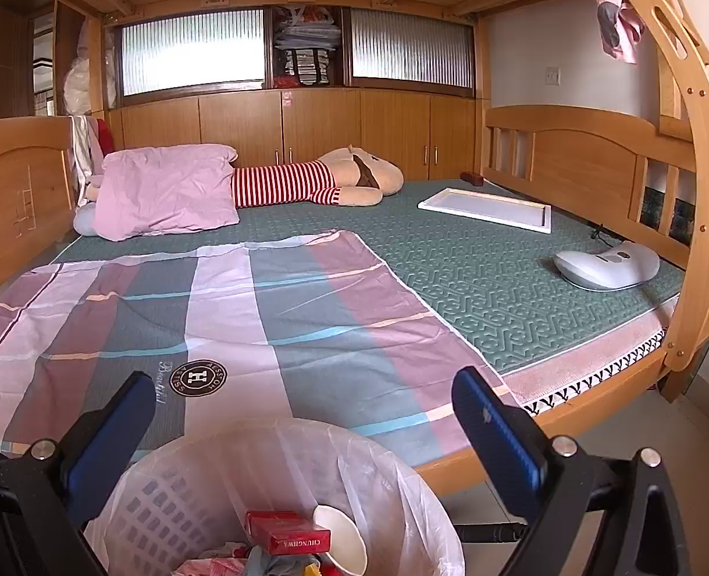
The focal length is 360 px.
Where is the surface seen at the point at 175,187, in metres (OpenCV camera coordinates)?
(-0.577, -0.329, 1.029)

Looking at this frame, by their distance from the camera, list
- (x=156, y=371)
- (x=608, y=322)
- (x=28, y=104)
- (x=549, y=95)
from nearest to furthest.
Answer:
(x=156, y=371), (x=608, y=322), (x=549, y=95), (x=28, y=104)

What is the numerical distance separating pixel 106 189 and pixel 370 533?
117.3 centimetres

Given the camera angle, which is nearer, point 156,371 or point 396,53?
point 156,371

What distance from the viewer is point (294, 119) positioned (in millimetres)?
1497

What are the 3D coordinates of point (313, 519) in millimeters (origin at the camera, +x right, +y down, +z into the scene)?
(-32, 230, 300)

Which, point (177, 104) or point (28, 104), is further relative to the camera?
point (28, 104)

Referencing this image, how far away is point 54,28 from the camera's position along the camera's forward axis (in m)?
0.90

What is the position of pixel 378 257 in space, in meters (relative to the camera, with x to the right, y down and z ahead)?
(0.055, -0.067, 0.800)

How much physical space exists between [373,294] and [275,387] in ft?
0.96

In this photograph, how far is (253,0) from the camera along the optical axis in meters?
1.15

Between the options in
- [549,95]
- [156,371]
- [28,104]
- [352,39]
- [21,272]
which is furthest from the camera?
[28,104]

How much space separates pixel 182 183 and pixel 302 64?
973mm

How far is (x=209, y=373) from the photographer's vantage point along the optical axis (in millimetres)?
452

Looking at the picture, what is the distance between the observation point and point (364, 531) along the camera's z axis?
28.7 centimetres

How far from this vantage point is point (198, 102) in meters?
1.33

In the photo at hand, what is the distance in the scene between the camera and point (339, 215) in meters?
1.17

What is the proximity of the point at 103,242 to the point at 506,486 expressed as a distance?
119.3 cm

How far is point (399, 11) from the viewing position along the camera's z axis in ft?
4.38

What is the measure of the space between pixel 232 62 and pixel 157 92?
39.0 cm

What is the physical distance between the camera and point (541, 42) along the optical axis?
3.871ft

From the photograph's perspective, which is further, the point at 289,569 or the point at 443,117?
the point at 443,117

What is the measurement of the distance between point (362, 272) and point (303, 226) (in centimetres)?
38.9
